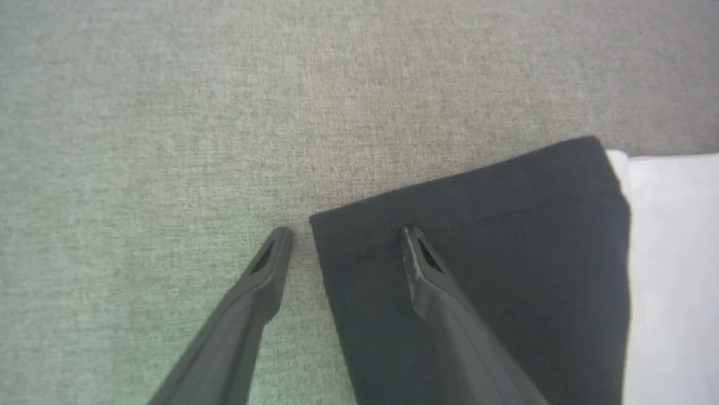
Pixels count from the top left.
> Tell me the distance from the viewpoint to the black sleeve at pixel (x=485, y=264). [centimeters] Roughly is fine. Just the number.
11
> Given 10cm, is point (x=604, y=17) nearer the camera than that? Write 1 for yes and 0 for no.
0
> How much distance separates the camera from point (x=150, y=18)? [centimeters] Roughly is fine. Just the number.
11
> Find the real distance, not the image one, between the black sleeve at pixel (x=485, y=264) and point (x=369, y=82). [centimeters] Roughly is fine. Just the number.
9
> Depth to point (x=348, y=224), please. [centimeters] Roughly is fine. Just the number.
11
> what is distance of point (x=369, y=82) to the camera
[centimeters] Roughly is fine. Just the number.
12
